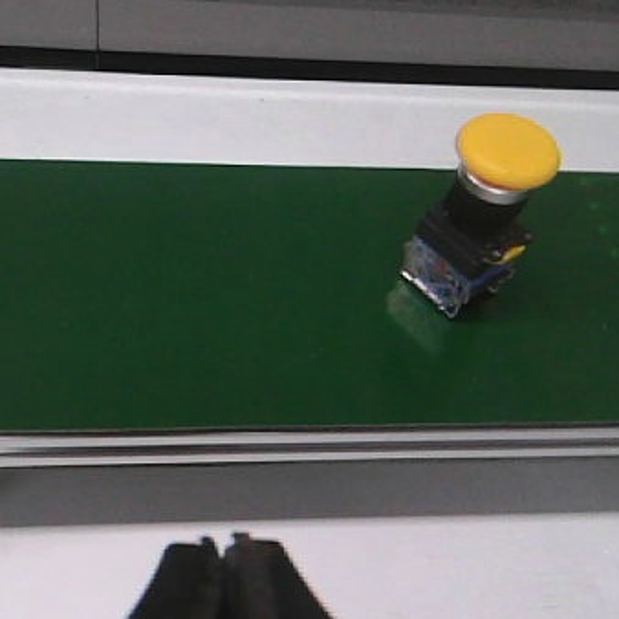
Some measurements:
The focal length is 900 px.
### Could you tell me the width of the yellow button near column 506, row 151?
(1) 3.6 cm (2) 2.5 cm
(1)

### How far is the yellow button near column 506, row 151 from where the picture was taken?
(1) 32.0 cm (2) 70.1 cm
(1)

